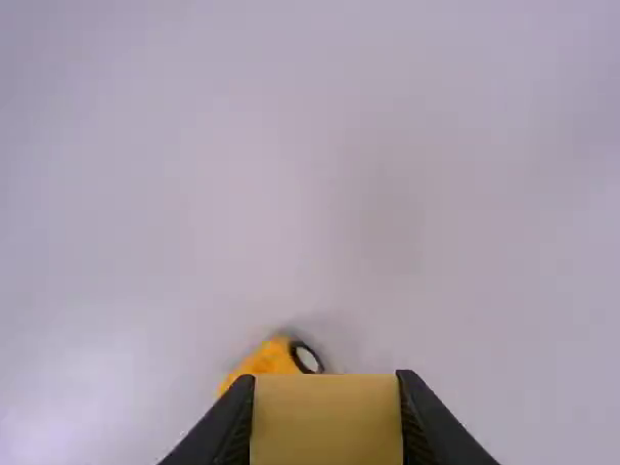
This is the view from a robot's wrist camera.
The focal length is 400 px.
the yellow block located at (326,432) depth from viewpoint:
8 centimetres
